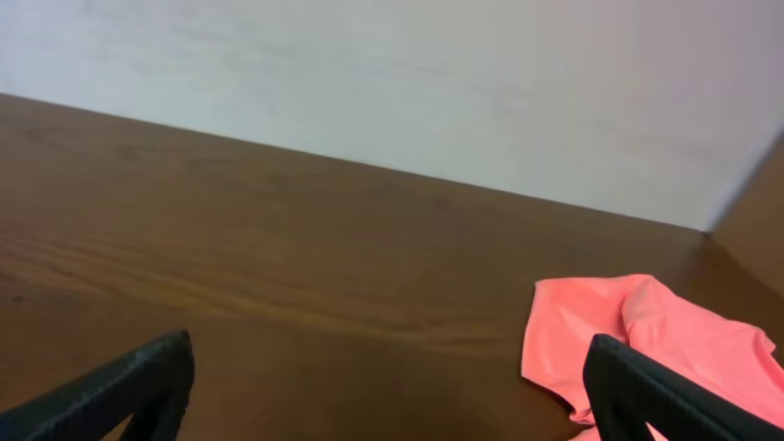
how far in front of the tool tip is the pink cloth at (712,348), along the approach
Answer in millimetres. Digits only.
223
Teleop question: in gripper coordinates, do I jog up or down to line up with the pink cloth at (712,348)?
down
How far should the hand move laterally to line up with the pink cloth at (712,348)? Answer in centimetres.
right: 30.9
